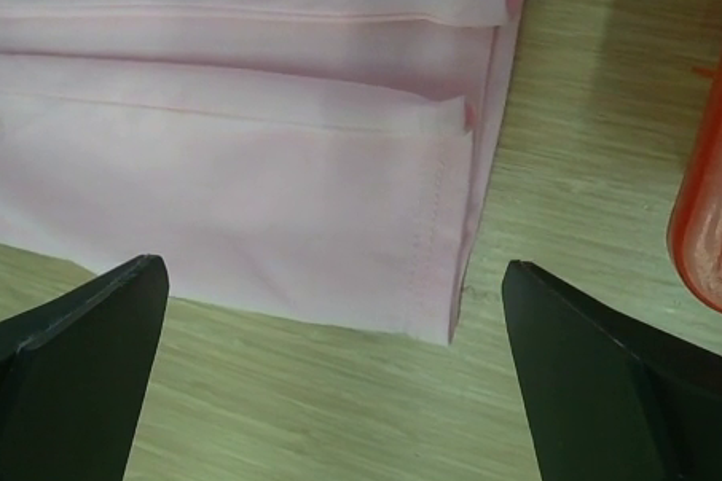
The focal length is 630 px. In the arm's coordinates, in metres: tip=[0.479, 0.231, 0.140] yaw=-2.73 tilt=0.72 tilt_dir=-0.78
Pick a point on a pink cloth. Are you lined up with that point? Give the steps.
Pink cloth: at (209, 40)
Where the gripper would land if lowered straight down: (423, 182)
Offset right in the image ≈ -0.096 m
Offset up in the image ≈ 0.057 m
Image right, in the arm's axes = (cos(yaw), sin(yaw)) = (cos(-2.73), sin(-2.73)) = (-0.916, -0.400)
Image up, in the arm's axes = (-sin(yaw), cos(yaw)) = (0.400, -0.916)
Move = offset right × image right + offset up × image up = -0.096 × (-0.916, -0.400) + 0.057 × (0.400, -0.916) = (0.111, -0.014) m
New position = tip + move = (0.479, 0.231) + (0.111, -0.014) = (0.590, 0.217) m
Length of the move = √(0.111² + (-0.014)²) = 0.112 m
Lined up (within 0.02 m)? 0.112 ≥ 0.02, so no
